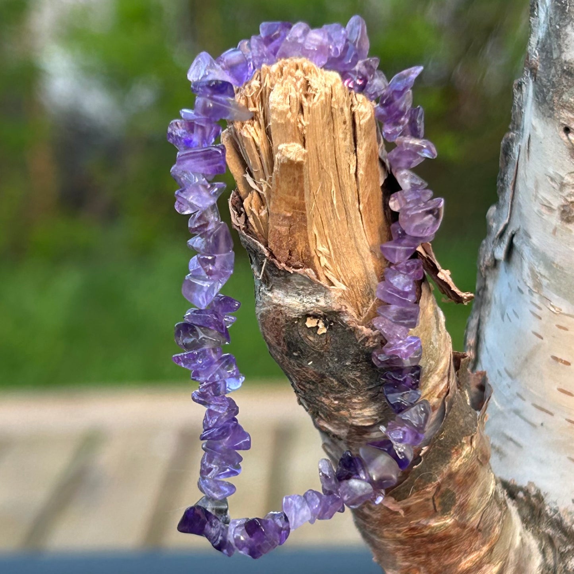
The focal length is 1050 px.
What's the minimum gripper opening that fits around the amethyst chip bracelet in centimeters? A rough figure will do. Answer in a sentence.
A gripper closing on the amethyst chip bracelet needs an opening of about 4 centimeters.
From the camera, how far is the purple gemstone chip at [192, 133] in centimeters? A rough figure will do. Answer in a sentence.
The photo places the purple gemstone chip at [192, 133] at a depth of 16 centimeters.
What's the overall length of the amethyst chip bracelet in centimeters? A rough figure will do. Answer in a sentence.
End to end, the amethyst chip bracelet spans about 8 centimeters.
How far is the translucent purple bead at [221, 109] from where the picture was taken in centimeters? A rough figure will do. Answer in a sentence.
The z-distance from the camera to the translucent purple bead at [221, 109] is 16 centimeters.
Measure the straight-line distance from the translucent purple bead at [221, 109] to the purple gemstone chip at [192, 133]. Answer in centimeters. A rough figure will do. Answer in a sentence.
Measured point to point, the translucent purple bead at [221, 109] and the purple gemstone chip at [192, 133] are 1 centimeter apart.
